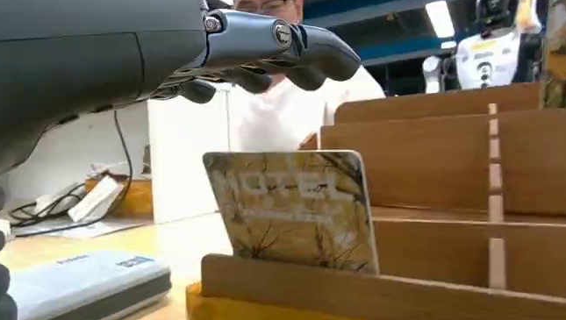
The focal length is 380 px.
The spot at pixel (x=156, y=216) lies at roughly 58.1 centimetres from the camera.
Comparing the spot at pixel (x=139, y=199) and the spot at pixel (x=435, y=68), the smaller distance from the camera belongs to the spot at pixel (x=139, y=199).
The spot at pixel (x=164, y=220) lies at roughly 58.8 centimetres from the camera.
The depth at the spot at pixel (x=139, y=198) is 65.5 centimetres.
